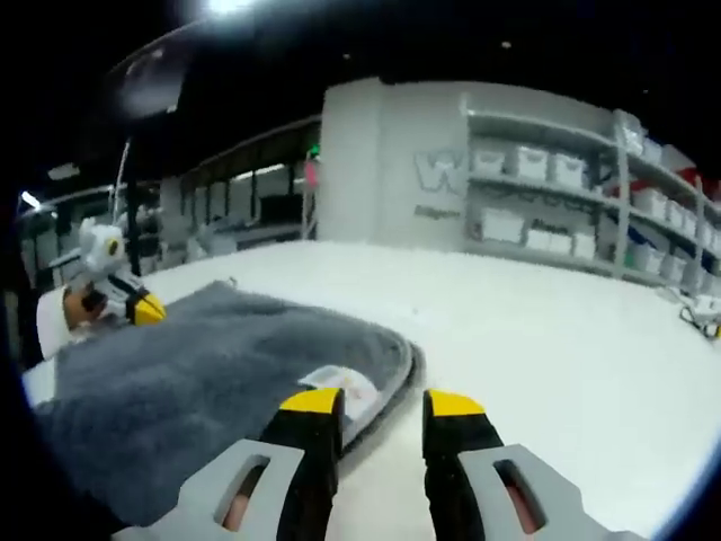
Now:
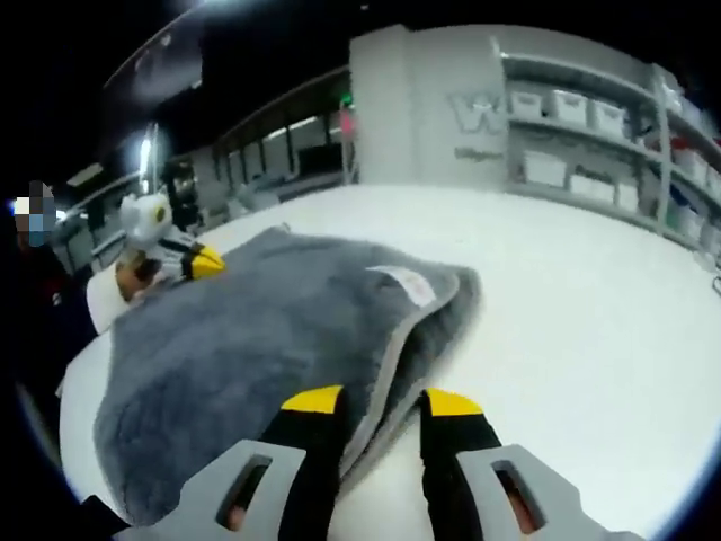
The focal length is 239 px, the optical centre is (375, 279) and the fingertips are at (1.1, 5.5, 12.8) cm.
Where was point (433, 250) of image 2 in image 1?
[384, 319]
